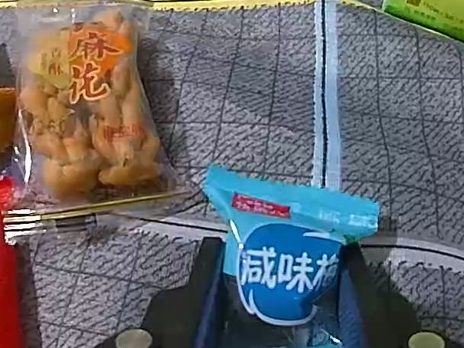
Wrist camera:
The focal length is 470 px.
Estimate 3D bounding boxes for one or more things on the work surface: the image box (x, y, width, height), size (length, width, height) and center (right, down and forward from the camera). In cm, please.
1. clear bag of snacks: [15, 3, 164, 204], [9.7, 4.8, 2.5], [-5.2, -3.3, 15.7] cm

